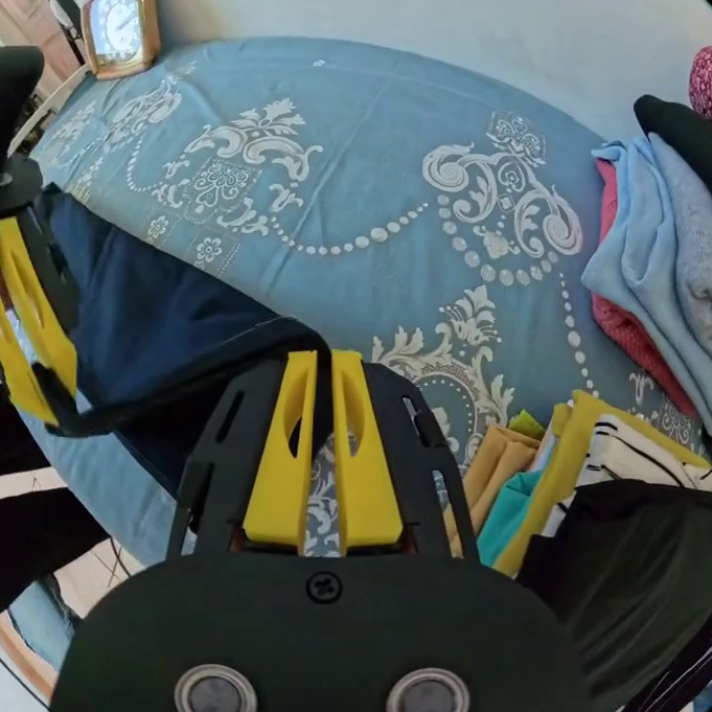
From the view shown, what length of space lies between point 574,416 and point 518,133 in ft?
1.151

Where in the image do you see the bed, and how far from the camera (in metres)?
(406, 123), 0.286 metres

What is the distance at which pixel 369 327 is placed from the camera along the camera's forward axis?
239 mm

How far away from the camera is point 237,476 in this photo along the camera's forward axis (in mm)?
67

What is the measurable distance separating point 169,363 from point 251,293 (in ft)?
0.321

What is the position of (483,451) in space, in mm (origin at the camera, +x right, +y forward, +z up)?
(100, 212, -72)

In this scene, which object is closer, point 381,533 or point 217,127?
point 381,533

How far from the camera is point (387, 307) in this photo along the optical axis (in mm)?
242

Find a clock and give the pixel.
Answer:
(118, 24)

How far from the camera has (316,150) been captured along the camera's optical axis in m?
0.281

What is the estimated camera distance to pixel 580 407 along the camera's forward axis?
0.153m

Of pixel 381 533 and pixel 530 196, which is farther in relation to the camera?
pixel 530 196

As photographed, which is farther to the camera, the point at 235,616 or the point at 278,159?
the point at 278,159

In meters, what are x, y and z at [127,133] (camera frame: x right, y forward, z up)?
(-0.368, 0.314, 0.380)

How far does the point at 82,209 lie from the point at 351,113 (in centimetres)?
38.1

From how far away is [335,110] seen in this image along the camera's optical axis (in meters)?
0.294

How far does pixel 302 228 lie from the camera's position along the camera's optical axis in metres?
0.261

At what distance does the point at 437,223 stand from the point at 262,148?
0.711 ft

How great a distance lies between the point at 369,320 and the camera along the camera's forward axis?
24.0 centimetres
